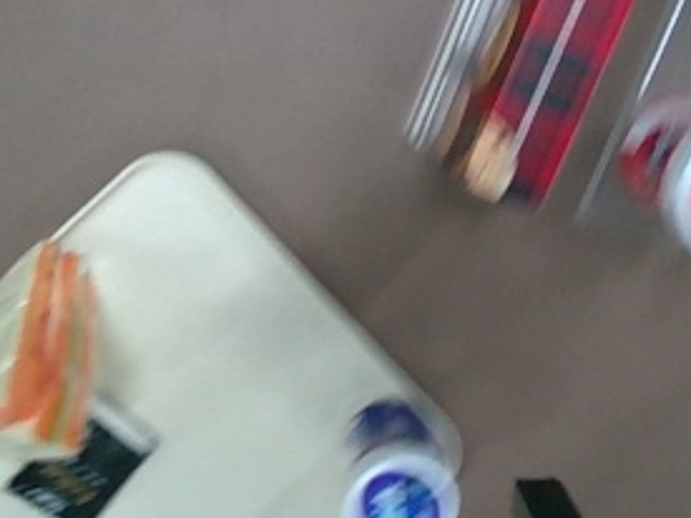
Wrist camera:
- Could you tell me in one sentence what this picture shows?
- A blurry view from above shows a cream-coloured tray holding a layered orange and white item, a dark packet and a white-topped container, with red items and clear plastic at the upper right on a brownish-grey surface.
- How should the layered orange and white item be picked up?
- Gently, without squeezing the layers.
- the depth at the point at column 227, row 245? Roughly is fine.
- 55cm
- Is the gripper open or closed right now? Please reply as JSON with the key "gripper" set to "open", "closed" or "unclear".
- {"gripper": "unclear"}
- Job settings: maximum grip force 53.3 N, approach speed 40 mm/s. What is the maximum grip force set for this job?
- 53.3 N
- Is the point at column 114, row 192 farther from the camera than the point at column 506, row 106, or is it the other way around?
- the point at column 114, row 192
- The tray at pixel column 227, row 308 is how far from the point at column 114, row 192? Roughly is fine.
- 9cm
